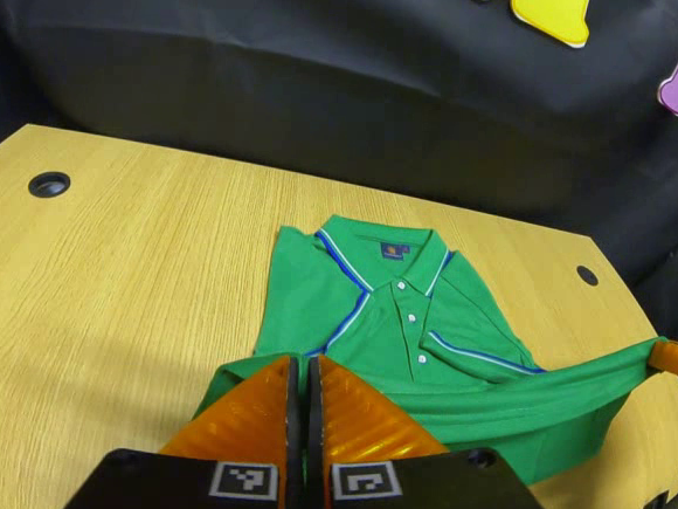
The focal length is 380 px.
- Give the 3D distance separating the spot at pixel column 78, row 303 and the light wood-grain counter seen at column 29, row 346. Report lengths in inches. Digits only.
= 2.5
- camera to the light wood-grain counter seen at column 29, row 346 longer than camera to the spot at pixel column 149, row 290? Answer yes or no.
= no
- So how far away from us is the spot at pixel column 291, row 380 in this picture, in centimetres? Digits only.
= 13.0
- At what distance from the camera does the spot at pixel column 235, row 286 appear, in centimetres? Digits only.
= 33.4
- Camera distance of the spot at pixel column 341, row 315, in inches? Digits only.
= 13.4
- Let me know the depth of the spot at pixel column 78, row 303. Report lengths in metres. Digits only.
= 0.251
